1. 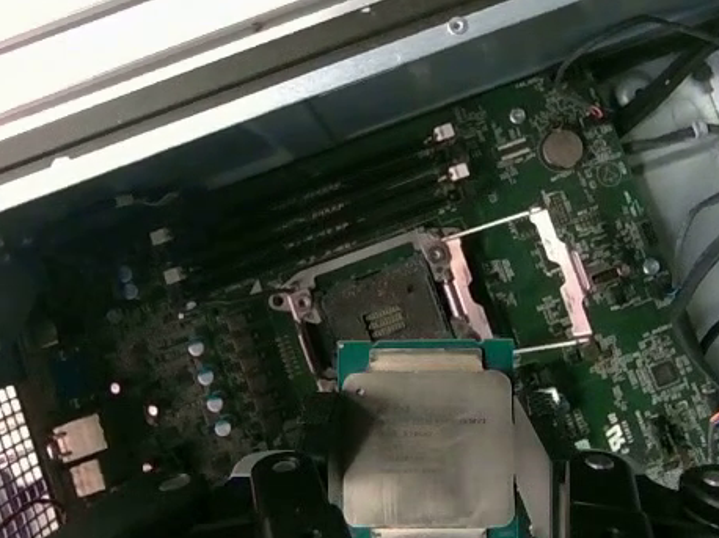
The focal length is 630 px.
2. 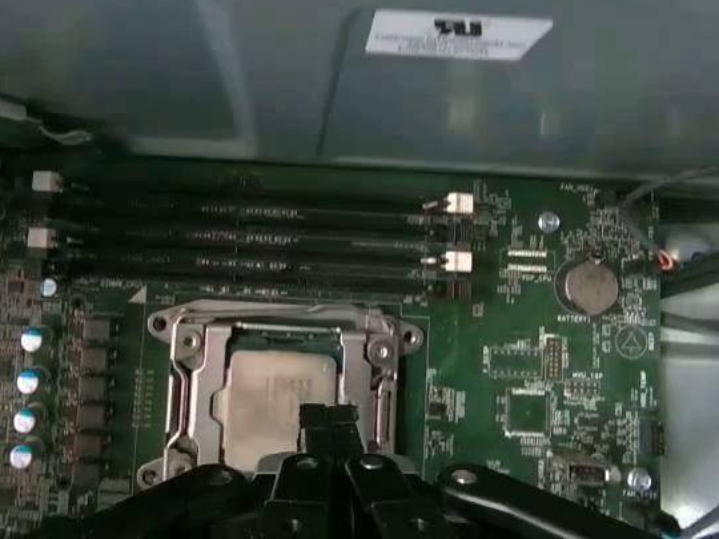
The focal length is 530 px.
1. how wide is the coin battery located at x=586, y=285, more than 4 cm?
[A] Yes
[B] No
B
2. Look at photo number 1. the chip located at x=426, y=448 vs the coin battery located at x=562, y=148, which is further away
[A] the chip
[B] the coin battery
B
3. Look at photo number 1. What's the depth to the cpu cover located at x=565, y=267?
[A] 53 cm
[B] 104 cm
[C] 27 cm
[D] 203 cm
C
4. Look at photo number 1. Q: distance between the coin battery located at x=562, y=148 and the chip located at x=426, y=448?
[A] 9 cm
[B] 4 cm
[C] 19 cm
C
